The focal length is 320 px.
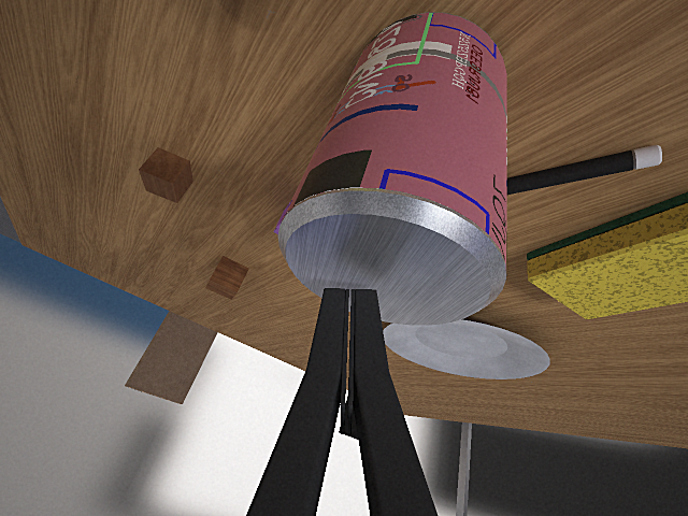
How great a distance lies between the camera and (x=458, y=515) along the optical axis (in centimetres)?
190.5

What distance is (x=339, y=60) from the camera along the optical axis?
0.160m

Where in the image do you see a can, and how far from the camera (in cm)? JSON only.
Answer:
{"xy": [411, 176], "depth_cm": 8.0}

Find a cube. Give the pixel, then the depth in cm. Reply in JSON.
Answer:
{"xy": [167, 174], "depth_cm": 24.3}

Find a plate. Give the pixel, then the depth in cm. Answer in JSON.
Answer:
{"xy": [468, 349], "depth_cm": 41.2}

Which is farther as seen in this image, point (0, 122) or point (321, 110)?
point (0, 122)

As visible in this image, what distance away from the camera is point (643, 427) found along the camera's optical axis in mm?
493

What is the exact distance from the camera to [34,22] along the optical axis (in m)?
0.187

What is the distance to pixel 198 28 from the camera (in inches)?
6.50

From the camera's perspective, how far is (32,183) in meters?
0.357

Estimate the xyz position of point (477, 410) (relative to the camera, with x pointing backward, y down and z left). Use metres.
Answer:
(-0.680, 0.320, -0.282)

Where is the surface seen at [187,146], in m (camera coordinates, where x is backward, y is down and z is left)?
(-0.241, -0.083, 0.117)

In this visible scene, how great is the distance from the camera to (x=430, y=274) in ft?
0.311

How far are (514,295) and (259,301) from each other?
33.9cm

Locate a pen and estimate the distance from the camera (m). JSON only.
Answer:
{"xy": [587, 169], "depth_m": 0.164}

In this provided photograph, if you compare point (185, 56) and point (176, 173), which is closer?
point (185, 56)

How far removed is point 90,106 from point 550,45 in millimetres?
287

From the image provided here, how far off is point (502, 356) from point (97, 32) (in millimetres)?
469

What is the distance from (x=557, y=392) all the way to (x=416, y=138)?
529mm

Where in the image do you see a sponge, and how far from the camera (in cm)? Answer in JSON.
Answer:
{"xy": [619, 262], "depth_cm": 18.8}

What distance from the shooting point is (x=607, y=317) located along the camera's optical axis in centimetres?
28.0

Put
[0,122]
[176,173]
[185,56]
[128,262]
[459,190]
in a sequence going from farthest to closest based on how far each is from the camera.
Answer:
1. [128,262]
2. [0,122]
3. [176,173]
4. [185,56]
5. [459,190]
